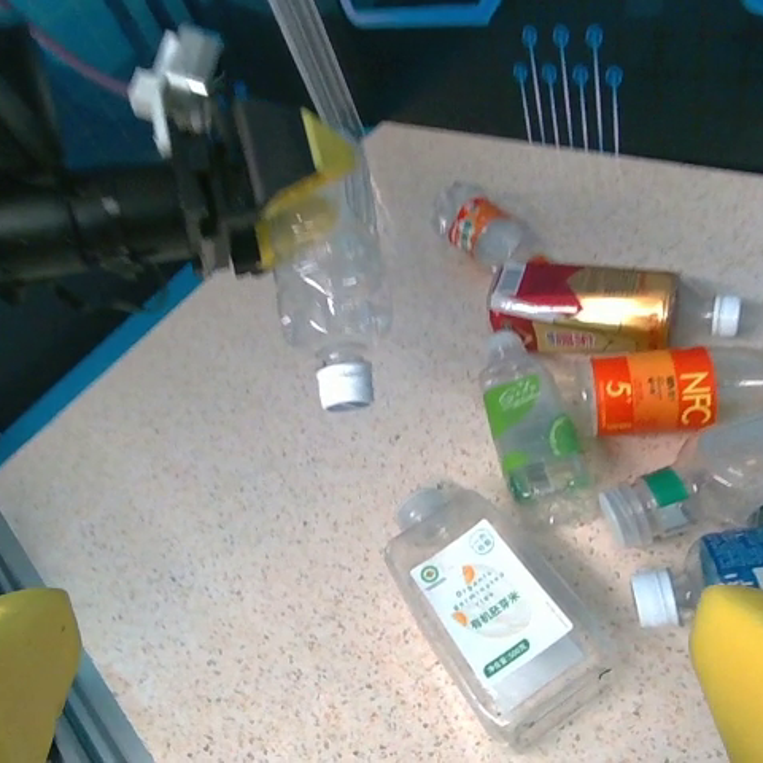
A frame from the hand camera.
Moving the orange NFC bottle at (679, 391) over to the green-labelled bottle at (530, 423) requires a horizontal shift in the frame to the left.
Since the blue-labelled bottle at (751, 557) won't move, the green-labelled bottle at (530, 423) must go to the right in the image to meet it.
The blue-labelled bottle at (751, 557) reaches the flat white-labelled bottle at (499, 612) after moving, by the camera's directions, 4.9 in to the left, 1.7 in down and 1.5 in forward.
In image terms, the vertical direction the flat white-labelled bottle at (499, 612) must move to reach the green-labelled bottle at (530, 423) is up.
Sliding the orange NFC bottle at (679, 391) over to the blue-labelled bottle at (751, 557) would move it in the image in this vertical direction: down.
